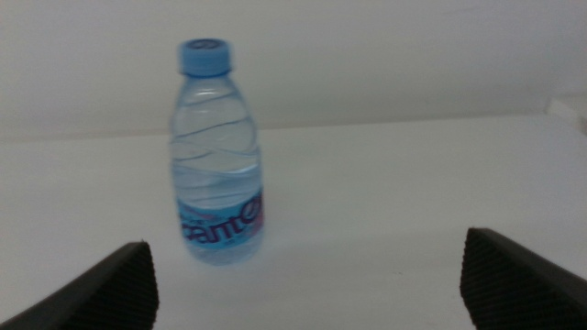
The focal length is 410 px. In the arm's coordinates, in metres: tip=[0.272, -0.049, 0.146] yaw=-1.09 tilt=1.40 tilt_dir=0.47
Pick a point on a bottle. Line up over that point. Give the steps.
Bottle: pixel (213, 145)
Where the gripper would land: below the image
Offset right in the image: about -0.054 m
Offset up in the image: about 0.141 m
Image right, in the arm's axes = (cos(yaw), sin(yaw)) = (cos(-1.09), sin(-1.09)) = (0.462, -0.887)
Image up, in the arm's axes = (-sin(yaw), cos(yaw)) = (0.887, 0.462)
Move = offset right * image right + offset up * image up = -0.054 * (0.462, -0.887) + 0.141 * (0.887, 0.462) = (0.100, 0.113) m
Goal = tip + move = (0.272, -0.049) + (0.100, 0.113) = (0.372, 0.064) m
Length of the move = sqrt(0.100^2 + 0.113^2) = 0.151 m
Lined up already (within 0.02 m)? 0.151 >= 0.02, so no
